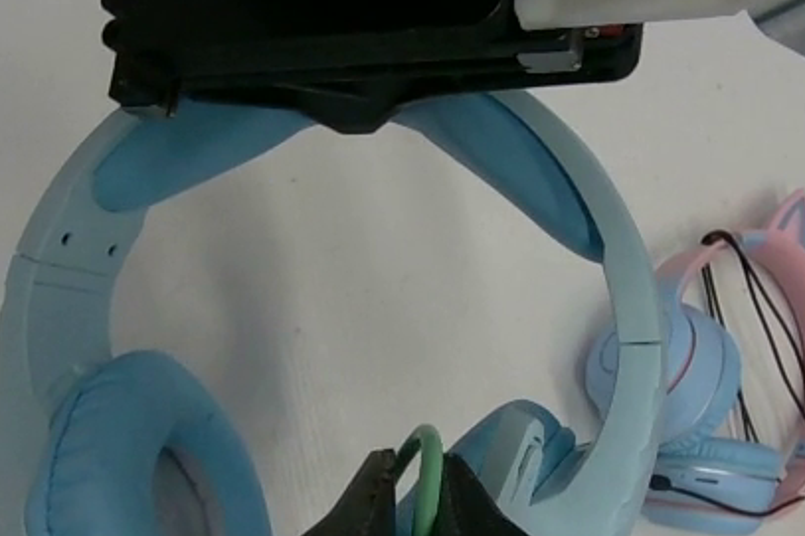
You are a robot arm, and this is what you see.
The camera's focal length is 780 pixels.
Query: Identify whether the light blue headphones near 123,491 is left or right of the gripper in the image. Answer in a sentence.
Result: The lateral correction needed for the light blue headphones near 123,491 is to the left.
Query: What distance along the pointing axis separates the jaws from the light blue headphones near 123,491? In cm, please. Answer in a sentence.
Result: The light blue headphones near 123,491 lies ahead of the gripper tips, along the gripper axis, by 2.0 cm.
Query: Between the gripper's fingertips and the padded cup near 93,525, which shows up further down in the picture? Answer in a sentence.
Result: The padded cup near 93,525 is further down in the picture.
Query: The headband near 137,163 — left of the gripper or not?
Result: Yes
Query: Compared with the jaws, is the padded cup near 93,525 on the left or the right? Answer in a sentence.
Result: From the hand's current position, the padded cup near 93,525 is to the left.
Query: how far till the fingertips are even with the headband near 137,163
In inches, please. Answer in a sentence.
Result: The along-axis distance from the fingertips to the headband near 137,163 works out to 3.9 in.
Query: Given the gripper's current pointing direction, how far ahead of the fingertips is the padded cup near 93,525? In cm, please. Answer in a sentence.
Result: Projected onto the approach axis, the distance from the fingertips to the padded cup near 93,525 comes to 0.9 cm.
